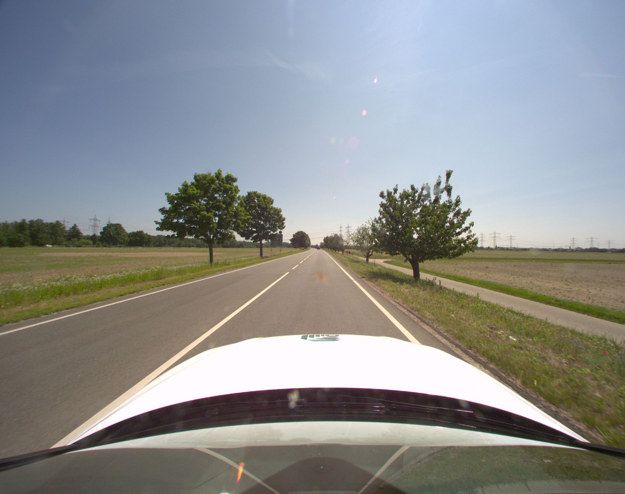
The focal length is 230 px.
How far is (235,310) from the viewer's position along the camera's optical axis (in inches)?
225

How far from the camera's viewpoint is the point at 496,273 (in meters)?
23.9

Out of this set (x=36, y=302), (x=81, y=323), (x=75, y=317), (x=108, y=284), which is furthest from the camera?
(x=108, y=284)

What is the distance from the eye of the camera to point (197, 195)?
19582 millimetres

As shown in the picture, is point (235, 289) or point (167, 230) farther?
point (167, 230)

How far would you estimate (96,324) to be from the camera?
478cm

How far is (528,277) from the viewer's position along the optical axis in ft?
68.0

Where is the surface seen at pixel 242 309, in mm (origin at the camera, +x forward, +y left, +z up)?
(5776, 1834, -1558)

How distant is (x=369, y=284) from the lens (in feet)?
31.3

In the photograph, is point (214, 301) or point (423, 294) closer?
point (214, 301)

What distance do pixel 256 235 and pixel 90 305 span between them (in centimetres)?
2882

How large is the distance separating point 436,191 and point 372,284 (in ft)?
22.5

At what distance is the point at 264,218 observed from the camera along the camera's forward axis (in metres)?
36.0

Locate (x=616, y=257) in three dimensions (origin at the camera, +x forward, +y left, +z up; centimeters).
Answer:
(5732, -7335, -300)

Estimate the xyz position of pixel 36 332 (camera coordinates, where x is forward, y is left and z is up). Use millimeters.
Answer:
(4312, 5179, -1587)

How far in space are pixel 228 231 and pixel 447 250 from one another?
19814mm

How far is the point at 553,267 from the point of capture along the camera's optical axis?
104 feet

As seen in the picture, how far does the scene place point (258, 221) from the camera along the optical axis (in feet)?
121

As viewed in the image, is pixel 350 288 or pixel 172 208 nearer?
pixel 350 288

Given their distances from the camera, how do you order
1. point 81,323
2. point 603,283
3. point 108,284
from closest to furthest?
1. point 81,323
2. point 108,284
3. point 603,283

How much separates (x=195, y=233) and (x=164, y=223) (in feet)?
9.84

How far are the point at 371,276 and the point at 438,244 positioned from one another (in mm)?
3707

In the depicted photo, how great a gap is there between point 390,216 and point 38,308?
14.3 meters
